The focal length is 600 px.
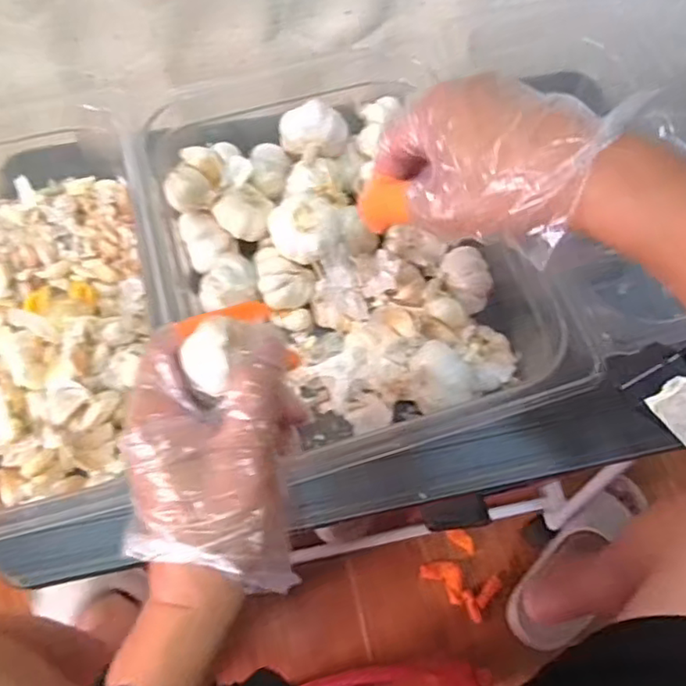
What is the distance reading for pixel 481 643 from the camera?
0.837m

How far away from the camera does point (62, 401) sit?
1.382 feet

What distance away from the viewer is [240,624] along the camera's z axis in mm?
840

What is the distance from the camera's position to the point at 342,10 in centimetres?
64.5

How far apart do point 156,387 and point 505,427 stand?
0.267 metres

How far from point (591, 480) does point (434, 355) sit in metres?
0.470

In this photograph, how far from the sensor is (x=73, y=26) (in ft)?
1.991

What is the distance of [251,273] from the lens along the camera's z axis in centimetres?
46.5

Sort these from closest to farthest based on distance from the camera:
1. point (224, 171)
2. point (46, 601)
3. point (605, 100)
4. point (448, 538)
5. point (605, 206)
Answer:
point (605, 206), point (224, 171), point (605, 100), point (46, 601), point (448, 538)

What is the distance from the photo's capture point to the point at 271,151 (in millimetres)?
509

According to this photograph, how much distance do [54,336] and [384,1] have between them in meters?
0.486

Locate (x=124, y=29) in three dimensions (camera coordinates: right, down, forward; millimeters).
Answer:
(-222, -319, 613)

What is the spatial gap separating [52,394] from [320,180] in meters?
0.258

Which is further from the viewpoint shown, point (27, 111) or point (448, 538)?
point (448, 538)

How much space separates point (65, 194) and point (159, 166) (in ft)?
0.334

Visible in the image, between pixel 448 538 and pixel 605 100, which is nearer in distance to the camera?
pixel 605 100

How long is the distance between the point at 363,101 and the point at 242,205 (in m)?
0.143

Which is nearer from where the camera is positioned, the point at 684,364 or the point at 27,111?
the point at 684,364

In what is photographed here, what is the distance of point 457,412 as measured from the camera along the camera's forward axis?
42.5cm

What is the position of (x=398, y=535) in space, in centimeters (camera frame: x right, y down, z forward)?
(7.3, 25.1, 78.5)

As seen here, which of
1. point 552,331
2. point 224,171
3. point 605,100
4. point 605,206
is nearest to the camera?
point 605,206

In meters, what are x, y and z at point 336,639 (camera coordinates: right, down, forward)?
(-0.009, 0.423, 0.860)

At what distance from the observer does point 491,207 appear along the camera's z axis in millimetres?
283
